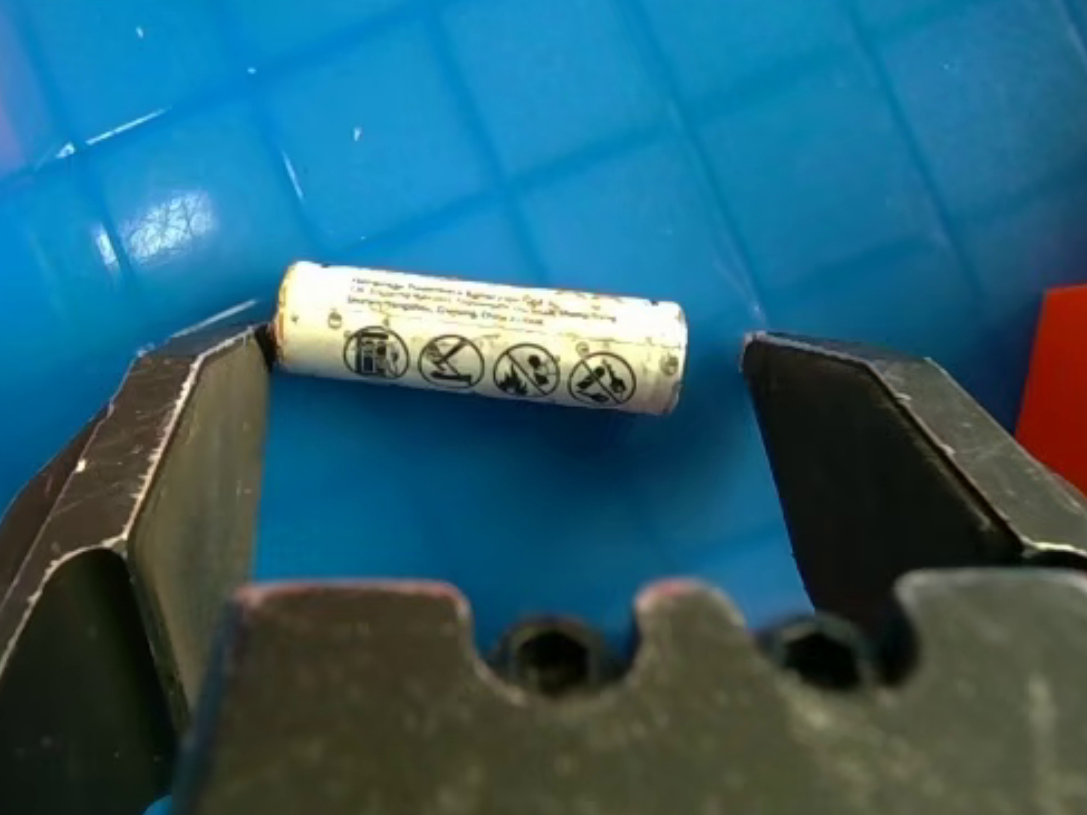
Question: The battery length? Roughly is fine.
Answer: 5 cm

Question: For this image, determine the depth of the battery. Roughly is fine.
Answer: 10 cm

